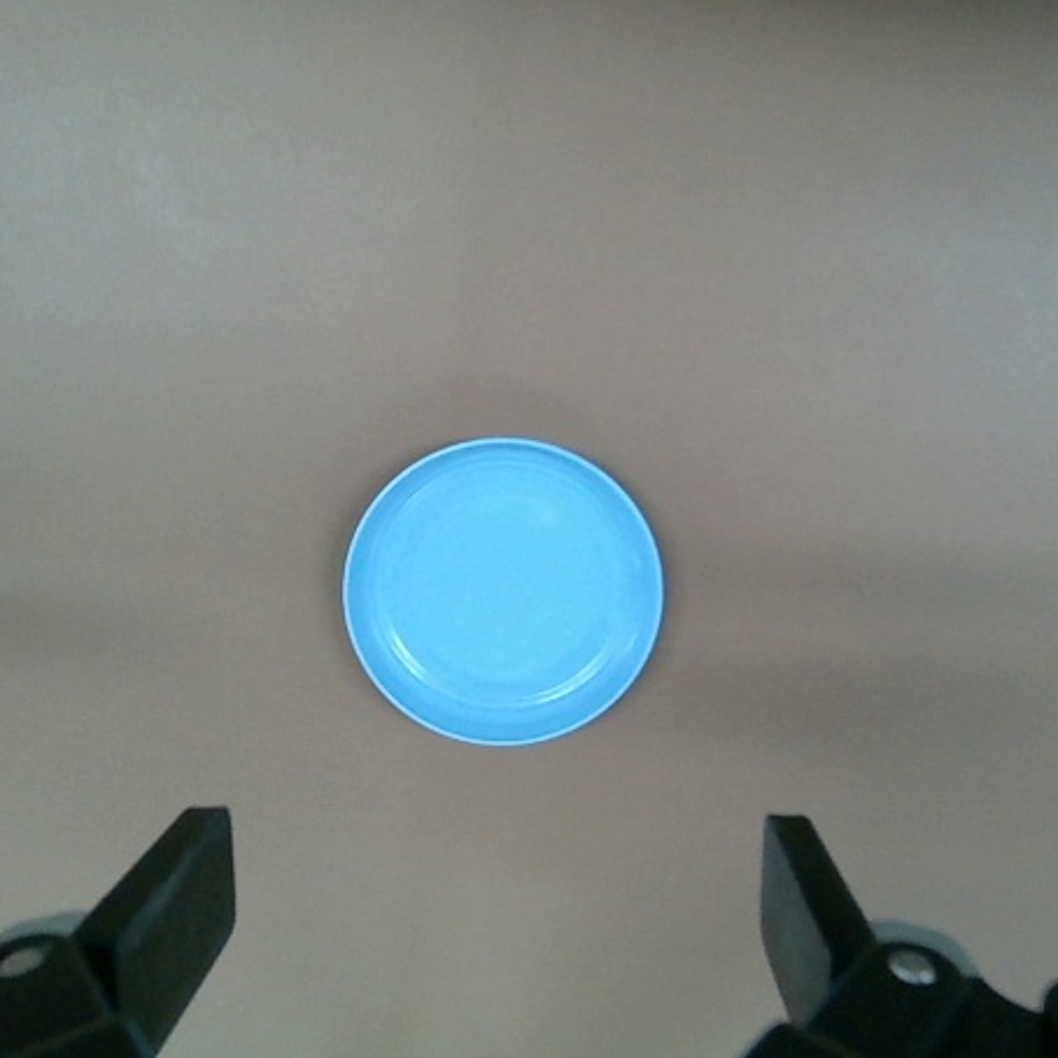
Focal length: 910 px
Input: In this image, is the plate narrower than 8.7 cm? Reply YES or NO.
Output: NO
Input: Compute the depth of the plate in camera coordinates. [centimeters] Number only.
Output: 57.4
